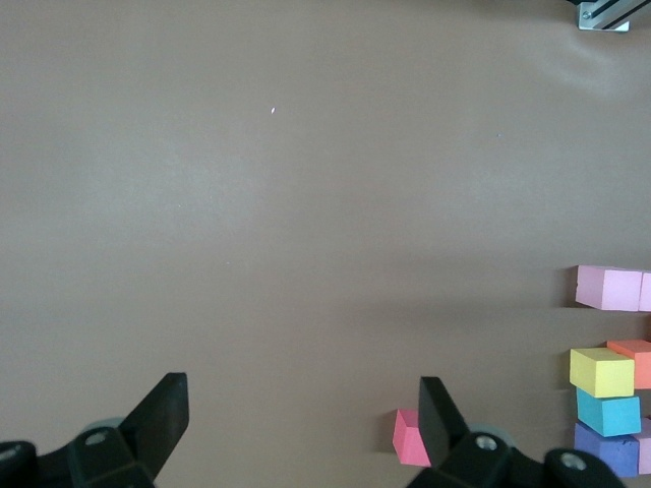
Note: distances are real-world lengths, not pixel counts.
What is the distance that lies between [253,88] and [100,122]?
0.791ft

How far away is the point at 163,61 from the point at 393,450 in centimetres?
72.7

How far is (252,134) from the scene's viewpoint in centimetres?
61.3

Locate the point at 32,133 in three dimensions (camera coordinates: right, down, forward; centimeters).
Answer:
(-45.3, -17.5, 59.6)

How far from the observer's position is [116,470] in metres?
0.087

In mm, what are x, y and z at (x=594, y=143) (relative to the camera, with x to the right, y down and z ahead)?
(436, -171, 641)

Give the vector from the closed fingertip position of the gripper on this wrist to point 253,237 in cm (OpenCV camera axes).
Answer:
(-10.8, -8.0, 46.0)

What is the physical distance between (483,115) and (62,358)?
2.549ft

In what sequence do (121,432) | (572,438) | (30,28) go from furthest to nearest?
(572,438) > (30,28) > (121,432)

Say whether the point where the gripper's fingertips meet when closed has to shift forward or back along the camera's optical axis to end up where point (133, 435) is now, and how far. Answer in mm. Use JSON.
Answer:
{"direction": "back", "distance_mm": 51}

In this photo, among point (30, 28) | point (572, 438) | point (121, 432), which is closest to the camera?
point (121, 432)

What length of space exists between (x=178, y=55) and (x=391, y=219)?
1.361 feet

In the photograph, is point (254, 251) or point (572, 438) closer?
point (254, 251)

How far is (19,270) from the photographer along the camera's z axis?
0.610 metres

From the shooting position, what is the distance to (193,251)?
62.1 centimetres

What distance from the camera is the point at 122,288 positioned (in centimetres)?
62.0

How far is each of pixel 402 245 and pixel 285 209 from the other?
7.71 inches

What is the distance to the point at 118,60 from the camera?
59.6 cm

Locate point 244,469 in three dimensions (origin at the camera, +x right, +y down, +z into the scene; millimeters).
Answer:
(-140, 368, 651)

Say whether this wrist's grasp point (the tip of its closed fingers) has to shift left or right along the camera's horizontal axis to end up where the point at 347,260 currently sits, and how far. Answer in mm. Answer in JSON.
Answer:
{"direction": "right", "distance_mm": 40}

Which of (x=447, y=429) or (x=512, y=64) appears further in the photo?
(x=512, y=64)

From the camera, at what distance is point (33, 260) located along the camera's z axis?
0.609 m

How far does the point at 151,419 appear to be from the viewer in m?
0.119

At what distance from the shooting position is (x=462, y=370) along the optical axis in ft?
2.155

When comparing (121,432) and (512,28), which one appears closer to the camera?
(121,432)

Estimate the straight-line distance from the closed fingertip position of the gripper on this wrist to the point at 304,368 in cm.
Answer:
49.8

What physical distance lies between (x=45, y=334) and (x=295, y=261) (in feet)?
1.354
